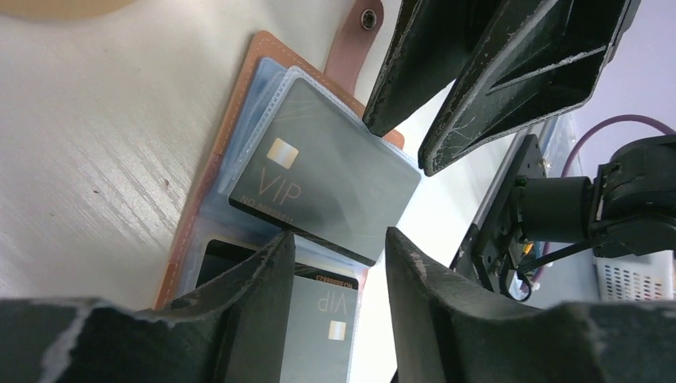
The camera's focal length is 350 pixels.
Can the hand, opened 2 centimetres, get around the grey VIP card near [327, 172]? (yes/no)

No

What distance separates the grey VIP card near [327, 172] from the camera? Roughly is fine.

15 centimetres

